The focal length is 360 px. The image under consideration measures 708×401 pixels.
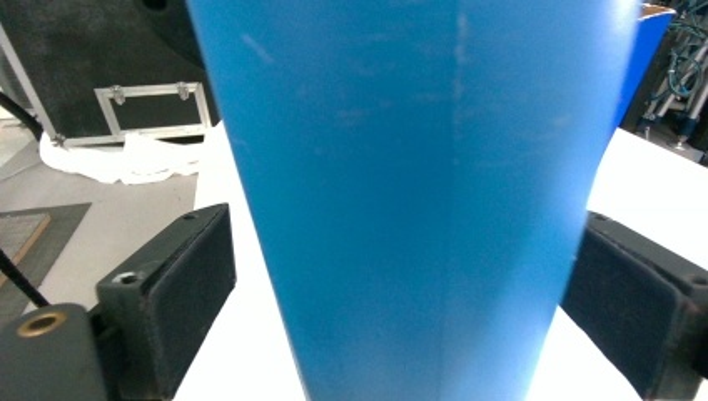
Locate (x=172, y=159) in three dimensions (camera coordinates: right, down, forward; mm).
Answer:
(-847, -190, 1697)

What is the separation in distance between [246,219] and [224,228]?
0.235 metres

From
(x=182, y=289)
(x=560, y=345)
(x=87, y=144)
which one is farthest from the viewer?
(x=87, y=144)

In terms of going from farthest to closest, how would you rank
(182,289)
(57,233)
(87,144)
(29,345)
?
(87,144), (57,233), (182,289), (29,345)

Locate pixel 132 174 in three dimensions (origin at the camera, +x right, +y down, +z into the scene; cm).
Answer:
(-102.0, -11.8, 166.9)

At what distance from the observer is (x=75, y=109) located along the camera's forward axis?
5.634 ft

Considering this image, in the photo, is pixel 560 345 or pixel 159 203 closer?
pixel 560 345

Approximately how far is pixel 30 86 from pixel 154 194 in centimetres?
77.5

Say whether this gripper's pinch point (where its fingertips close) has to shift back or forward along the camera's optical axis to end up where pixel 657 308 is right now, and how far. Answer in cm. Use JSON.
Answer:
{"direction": "back", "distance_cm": 5.1}

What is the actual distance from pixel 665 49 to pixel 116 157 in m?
2.613

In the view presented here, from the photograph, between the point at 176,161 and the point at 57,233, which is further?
the point at 176,161

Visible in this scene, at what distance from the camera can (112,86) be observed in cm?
166.1

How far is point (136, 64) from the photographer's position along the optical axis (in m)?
1.620

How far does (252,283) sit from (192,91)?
165.9cm

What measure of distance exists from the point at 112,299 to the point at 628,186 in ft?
1.458

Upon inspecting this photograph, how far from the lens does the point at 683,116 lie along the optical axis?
1858 mm

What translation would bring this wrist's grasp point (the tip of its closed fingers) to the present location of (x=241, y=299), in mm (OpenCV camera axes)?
(-85, 61, 134)

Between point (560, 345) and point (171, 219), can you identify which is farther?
point (171, 219)

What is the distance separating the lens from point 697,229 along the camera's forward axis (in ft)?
1.017

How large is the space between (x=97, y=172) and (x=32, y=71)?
1.688ft

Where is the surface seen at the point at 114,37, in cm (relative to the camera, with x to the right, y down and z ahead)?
(-103.1, -70.1, 155.3)

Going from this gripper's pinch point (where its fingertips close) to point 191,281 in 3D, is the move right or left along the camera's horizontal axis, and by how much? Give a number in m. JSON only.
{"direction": "left", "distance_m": 0.043}

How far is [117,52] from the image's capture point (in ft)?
5.204

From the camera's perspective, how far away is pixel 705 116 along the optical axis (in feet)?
5.959

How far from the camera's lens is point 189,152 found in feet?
5.708

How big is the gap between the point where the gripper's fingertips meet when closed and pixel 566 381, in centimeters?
16.9

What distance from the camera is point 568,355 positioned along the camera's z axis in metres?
0.213
